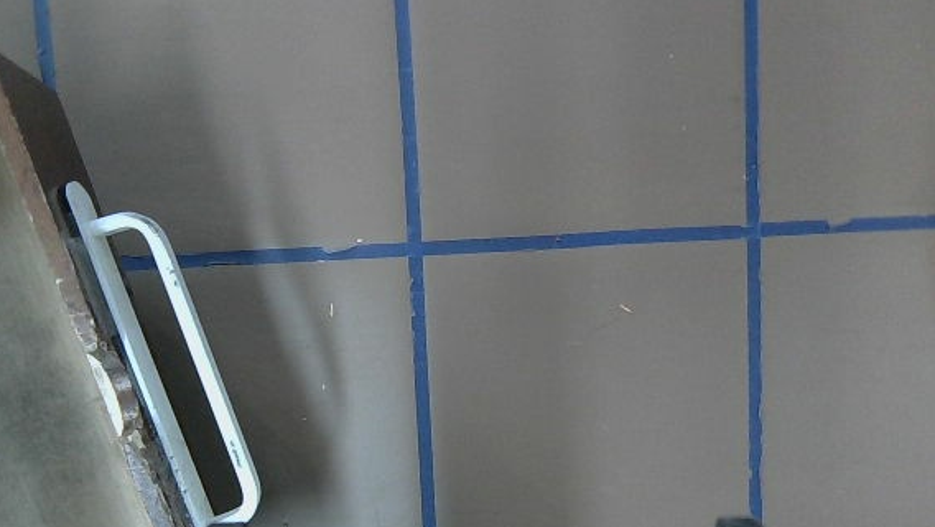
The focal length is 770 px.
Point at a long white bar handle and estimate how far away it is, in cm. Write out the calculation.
Position in the image: (94, 229)
Edge pixels: (128, 363), (204, 335)
Size in the image = sqrt((204 - 128)^2 + (363 - 335)^2) = 81 px
Physical size: about 3.7 cm
Distance = focal length * physical size / size in the image = 770 * 3.7 / 81 = 35.2 cm
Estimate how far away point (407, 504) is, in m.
0.541
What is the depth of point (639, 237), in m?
0.530
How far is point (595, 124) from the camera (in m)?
0.521
